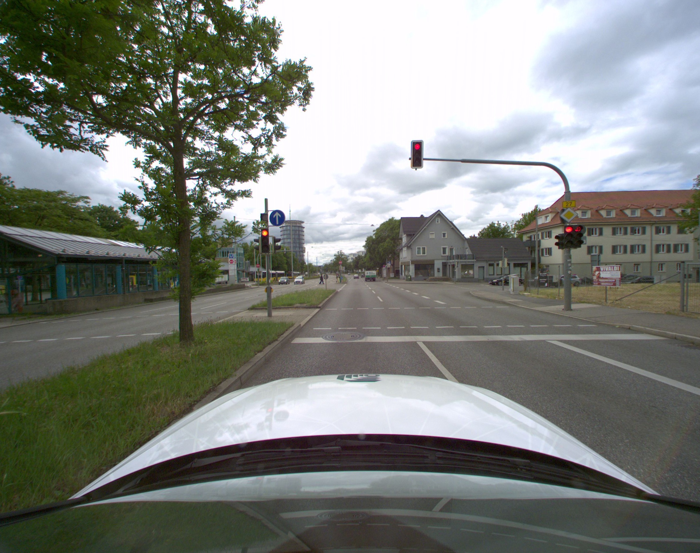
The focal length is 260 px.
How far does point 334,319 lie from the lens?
8.78 metres

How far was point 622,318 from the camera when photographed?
26.5 feet

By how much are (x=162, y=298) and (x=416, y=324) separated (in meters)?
20.3

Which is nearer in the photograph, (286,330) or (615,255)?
(286,330)

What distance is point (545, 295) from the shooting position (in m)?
14.1

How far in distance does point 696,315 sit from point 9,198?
128ft

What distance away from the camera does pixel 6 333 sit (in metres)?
8.90

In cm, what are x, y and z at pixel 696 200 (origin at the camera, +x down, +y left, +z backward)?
(-749, -3475, -2668)

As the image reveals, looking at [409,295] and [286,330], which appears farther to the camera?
[409,295]

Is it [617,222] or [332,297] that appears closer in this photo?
[332,297]

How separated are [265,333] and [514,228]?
67.6 metres

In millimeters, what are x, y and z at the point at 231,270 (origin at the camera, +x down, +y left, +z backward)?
(-592, 16900, -35840)

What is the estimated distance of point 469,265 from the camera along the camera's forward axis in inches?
1721

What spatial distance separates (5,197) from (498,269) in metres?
54.2

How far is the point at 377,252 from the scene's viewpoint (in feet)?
207

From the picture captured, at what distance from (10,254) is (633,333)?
2500cm

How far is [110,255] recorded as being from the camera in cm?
1634

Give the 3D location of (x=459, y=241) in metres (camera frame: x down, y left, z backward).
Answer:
(-5.73, -18.06, -45.21)

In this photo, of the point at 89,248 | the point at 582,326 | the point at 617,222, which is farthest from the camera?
the point at 617,222

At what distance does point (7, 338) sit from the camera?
779 cm

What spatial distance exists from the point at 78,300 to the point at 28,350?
1041cm

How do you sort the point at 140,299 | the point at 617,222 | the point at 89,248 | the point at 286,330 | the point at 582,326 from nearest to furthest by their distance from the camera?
the point at 286,330
the point at 582,326
the point at 89,248
the point at 140,299
the point at 617,222

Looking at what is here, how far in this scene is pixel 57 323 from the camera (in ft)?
35.9
